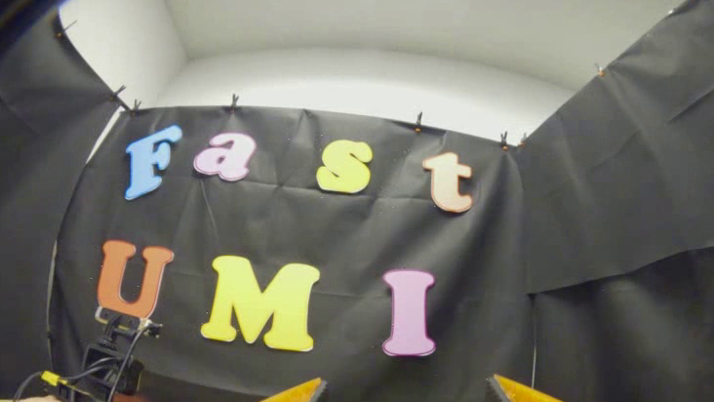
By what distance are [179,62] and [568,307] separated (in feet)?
9.81

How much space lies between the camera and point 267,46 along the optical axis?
2.16 metres

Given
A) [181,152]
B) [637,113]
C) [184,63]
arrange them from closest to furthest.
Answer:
[637,113] → [181,152] → [184,63]

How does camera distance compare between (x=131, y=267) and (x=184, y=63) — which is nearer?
(x=131, y=267)

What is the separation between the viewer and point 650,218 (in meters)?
0.52

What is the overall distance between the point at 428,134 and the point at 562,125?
560 mm

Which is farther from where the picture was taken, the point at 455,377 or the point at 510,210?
the point at 510,210

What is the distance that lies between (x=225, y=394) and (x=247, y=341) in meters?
0.21

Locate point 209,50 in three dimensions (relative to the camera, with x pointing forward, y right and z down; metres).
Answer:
(2.108, -1.240, -1.481)

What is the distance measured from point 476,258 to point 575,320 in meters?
0.43

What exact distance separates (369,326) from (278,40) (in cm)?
234.7

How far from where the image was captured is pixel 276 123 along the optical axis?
124.1cm

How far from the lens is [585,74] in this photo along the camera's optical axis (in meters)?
1.98

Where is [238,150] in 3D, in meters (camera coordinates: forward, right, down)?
(1.155, -0.459, -0.236)

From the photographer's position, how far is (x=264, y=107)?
4.187 feet

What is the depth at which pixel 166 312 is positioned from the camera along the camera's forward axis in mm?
825

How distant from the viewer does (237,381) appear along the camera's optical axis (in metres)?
0.74

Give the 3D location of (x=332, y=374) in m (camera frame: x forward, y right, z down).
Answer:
(0.794, -0.088, 0.568)

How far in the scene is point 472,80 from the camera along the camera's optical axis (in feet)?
6.72

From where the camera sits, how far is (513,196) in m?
1.16

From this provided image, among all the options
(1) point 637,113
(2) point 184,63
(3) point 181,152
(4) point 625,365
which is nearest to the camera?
(4) point 625,365

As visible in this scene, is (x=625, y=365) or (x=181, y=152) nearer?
(x=625, y=365)

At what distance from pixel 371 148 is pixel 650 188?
980mm
